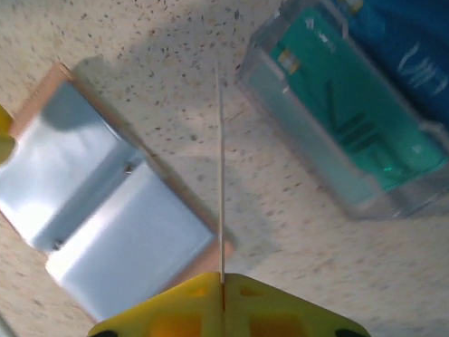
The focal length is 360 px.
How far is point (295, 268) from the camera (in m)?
0.204
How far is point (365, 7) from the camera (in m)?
0.149
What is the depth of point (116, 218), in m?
0.212
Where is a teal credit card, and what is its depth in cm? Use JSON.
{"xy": [382, 139], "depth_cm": 15.6}
